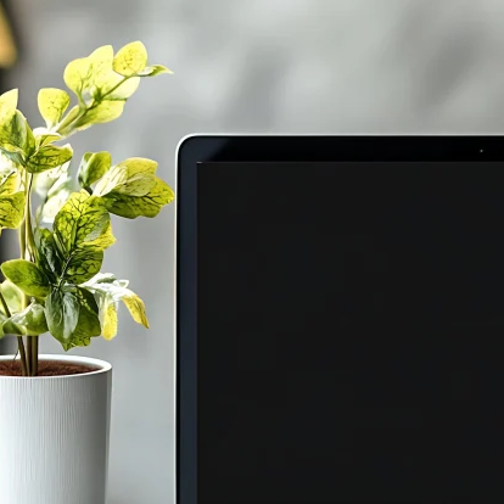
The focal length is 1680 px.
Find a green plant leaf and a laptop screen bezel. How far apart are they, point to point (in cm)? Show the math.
Green plant leaf: pixel (82, 236), depth: about 94.0 cm
Laptop screen bezel: pixel (487, 150), depth: about 93.4 cm
Offset in the image plane: about 23.1 cm
Depth offset = 94.0 - 93.4 = 0.6 cm
Straight-line distance = sqrt(offset in the image plane^2 + depth offset^2) = sqrt(23.1^2 + 0.6^2) = 23.1 cm
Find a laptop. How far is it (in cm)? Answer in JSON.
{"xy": [483, 391], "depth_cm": 93.0}
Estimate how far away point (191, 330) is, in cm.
92.9
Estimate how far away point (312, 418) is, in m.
0.926
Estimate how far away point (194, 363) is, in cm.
92.8
